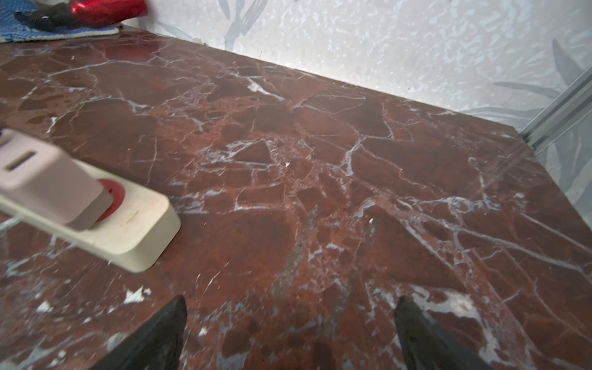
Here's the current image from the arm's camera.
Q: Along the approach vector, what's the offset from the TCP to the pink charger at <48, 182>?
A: Still 2.9 centimetres.
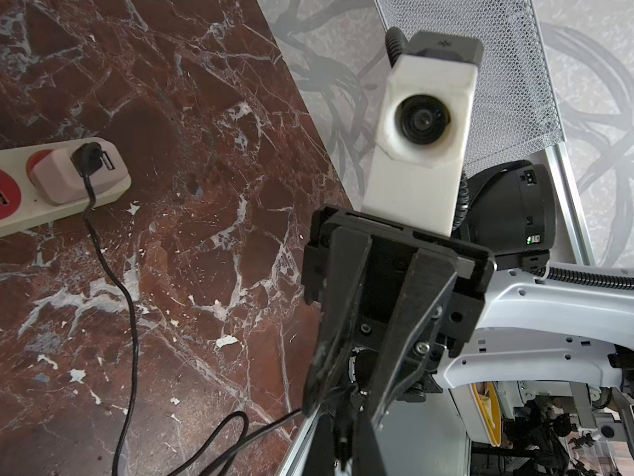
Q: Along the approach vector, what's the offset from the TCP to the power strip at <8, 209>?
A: Still 13.5 centimetres.
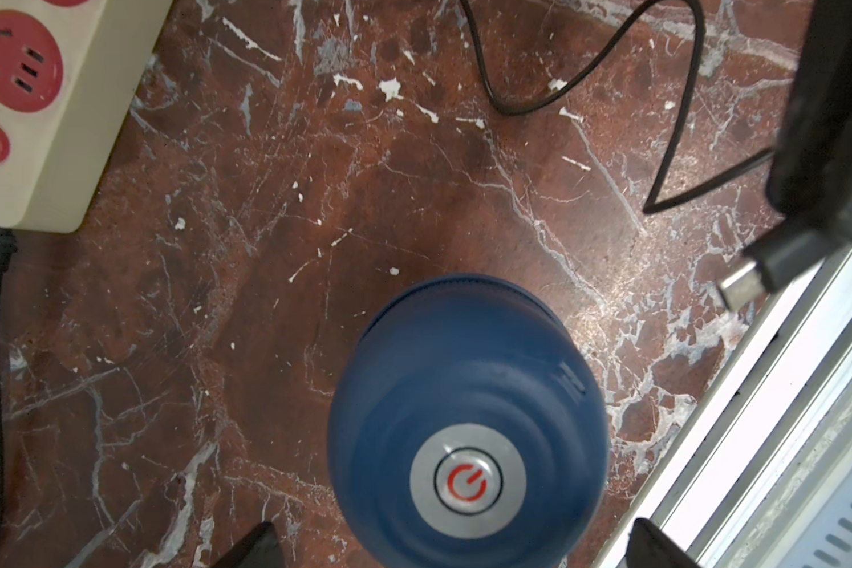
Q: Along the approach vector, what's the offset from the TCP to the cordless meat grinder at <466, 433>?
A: Still 1.1 centimetres.
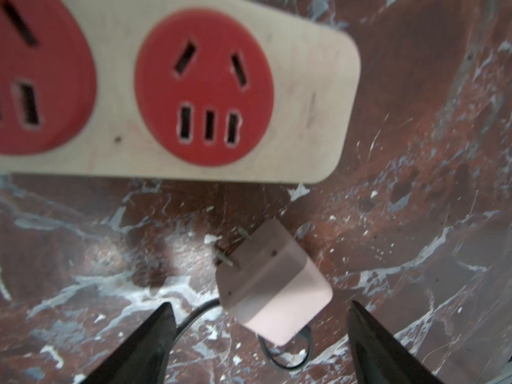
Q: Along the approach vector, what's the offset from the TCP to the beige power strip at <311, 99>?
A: Still 1.2 centimetres.
